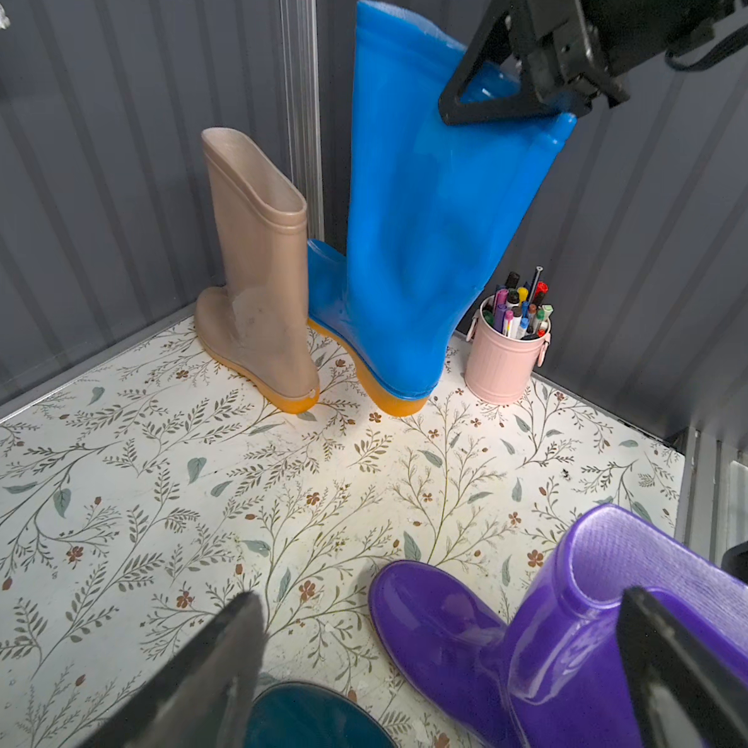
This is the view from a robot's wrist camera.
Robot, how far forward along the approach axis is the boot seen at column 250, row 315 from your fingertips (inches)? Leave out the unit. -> 14.9
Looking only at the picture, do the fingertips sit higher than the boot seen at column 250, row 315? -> no
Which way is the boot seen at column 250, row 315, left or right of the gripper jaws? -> left
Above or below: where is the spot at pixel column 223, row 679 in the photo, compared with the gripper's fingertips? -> below
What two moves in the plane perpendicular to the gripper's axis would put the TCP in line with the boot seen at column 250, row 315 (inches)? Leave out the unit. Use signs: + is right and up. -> (-8.0, -2.9)
